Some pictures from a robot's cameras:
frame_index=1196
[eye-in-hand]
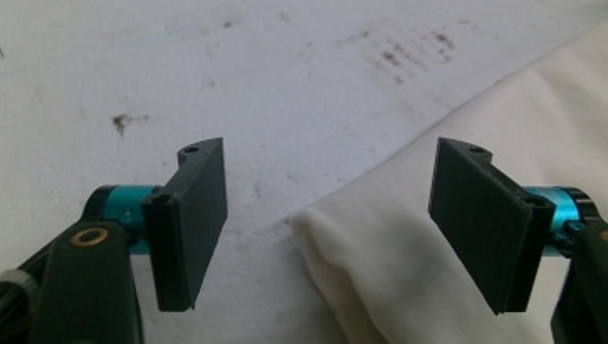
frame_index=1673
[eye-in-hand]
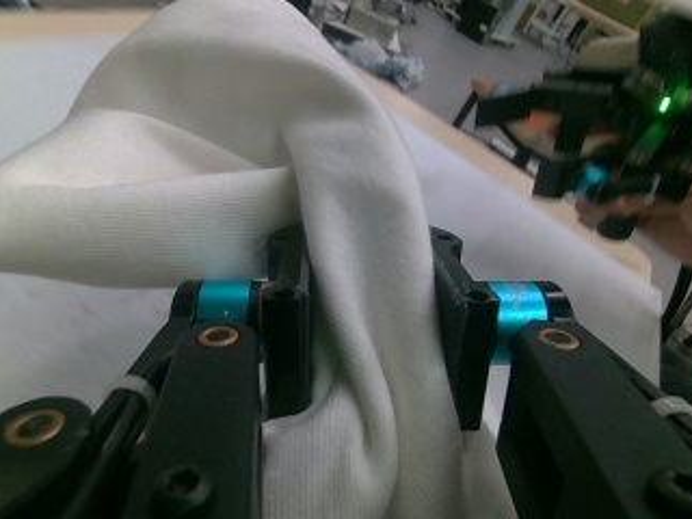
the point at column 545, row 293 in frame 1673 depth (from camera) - 87 millimeters
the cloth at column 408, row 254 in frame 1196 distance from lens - 136 millimeters
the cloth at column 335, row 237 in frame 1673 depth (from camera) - 94 millimeters
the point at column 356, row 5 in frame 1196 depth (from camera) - 216 millimeters
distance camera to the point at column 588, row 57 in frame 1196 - 245 millimeters
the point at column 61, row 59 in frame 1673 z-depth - 336 millimeters
